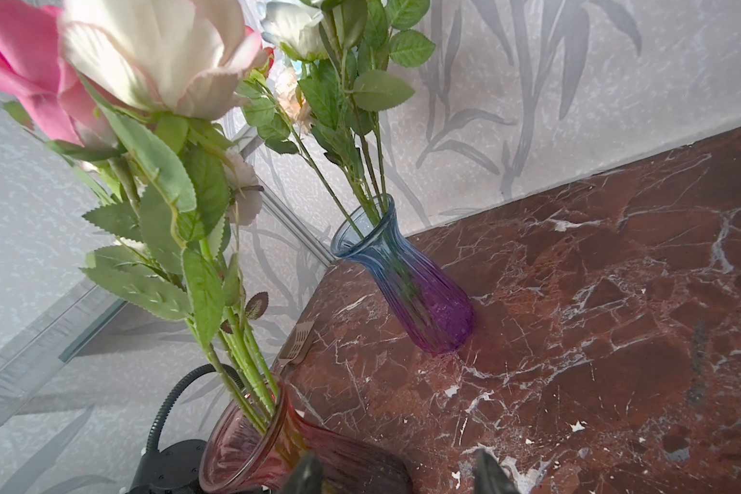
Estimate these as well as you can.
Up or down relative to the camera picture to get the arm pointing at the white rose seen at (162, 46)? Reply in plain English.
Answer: In my own camera frame, to point at the white rose seen at (162, 46) I have to go up.
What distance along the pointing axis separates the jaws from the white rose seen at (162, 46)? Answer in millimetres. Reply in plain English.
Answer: Looking down the gripper's axis, the fingertips are behind the white rose seen at (162, 46) by 98 mm.
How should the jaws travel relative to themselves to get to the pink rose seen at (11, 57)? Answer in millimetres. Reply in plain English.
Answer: The hand-frame displacement from the fingertips to the pink rose seen at (11, 57) is 152 mm left, 105 mm up and 96 mm forward.
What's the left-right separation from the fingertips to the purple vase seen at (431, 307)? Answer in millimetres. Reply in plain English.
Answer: To be in line with the purple vase seen at (431, 307), the fingertips should slide 59 mm right.
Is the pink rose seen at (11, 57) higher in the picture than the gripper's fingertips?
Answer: Yes.
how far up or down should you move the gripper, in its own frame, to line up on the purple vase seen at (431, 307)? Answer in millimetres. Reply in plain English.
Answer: The up/down move of the end effector in its own frame that lines it up with the purple vase seen at (431, 307) is 147 mm down.
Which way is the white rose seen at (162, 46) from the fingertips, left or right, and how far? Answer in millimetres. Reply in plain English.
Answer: Seen from the wrist camera, the white rose seen at (162, 46) is offset from the fingertips by 91 mm left.
